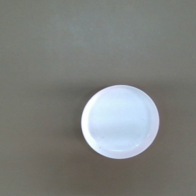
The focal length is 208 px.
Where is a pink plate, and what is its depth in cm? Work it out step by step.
Pixel: (120, 122)
Opposite edges: (80, 121), (159, 121)
Apparent size = 159 - 80 = 79 px
True size ≈ 18.8 cm
Distance = focal length * true size / apparent size = 208 * 18.8 / 79 = 49.5 cm
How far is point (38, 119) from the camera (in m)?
0.521
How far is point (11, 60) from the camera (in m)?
0.477
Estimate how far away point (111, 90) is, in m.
0.482
